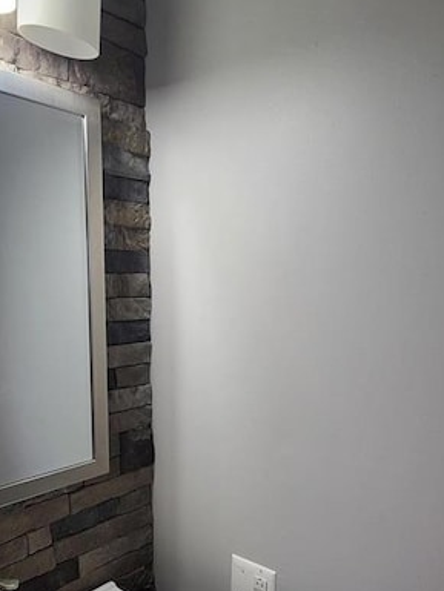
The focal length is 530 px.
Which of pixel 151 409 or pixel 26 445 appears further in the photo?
pixel 151 409

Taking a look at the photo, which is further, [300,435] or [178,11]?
[178,11]

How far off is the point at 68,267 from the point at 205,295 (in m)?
0.29

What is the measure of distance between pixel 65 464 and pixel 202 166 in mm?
686

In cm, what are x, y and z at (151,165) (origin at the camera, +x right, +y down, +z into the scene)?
(-16, -28, 126)

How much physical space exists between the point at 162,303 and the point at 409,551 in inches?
28.7

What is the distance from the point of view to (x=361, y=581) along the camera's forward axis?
3.01 feet

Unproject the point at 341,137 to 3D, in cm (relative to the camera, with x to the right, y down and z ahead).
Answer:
(20, -25, 96)

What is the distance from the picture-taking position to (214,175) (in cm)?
113

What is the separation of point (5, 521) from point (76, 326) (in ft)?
1.37

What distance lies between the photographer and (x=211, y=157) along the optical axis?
114 cm

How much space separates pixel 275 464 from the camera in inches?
40.9

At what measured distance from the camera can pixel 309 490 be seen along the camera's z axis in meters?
0.99

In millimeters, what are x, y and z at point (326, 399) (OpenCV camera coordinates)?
(192, 200, 973)

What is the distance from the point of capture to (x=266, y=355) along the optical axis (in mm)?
1055

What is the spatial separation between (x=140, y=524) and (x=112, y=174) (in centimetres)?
82

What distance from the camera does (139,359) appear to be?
49.1 inches

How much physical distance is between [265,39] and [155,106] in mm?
293

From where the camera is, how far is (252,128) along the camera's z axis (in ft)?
3.53

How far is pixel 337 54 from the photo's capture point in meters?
0.97

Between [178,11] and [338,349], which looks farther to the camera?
[178,11]
